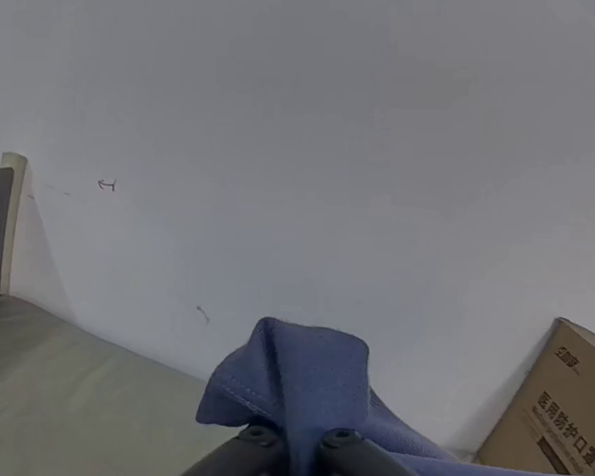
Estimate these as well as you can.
Between point <7, 189> and point <432, 417>, the one more in the foreground is point <7, 189>.
The segment joining point <404, 78> and point <8, 325> has a length of 1135 mm.
The distance between the camera and point <404, 78> comes out to 829 mm.
From where the picture was taken, point <8, 325> is about 816 mm away.
